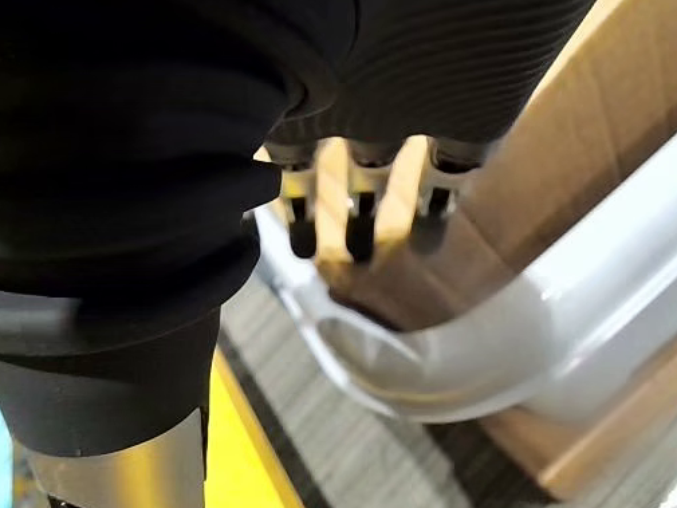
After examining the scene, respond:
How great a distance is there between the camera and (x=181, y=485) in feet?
0.267

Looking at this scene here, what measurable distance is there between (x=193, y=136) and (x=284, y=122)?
4.1 centimetres

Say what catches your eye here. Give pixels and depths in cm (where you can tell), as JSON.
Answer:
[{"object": "cardboard box", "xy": [621, 128]}, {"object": "pale curved rail", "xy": [528, 330], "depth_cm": 11.5}]

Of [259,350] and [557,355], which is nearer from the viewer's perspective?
[557,355]

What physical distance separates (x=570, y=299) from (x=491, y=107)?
0.062 meters

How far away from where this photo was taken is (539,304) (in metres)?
0.116

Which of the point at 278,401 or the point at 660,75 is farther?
the point at 278,401

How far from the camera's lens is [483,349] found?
0.382 feet

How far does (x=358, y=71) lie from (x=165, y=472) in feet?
0.276

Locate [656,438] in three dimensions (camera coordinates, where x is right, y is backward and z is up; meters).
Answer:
(0.365, -0.461, -0.213)

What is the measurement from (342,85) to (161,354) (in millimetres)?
57

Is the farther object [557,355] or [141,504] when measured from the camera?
[557,355]

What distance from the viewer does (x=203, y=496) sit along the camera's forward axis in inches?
3.62

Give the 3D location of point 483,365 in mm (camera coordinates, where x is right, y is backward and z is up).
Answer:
(42, -115, -32)

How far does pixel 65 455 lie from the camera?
2.63 inches

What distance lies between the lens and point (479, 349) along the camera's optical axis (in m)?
0.117

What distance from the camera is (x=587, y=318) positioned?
11.3cm

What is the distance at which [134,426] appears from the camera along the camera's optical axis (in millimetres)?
69
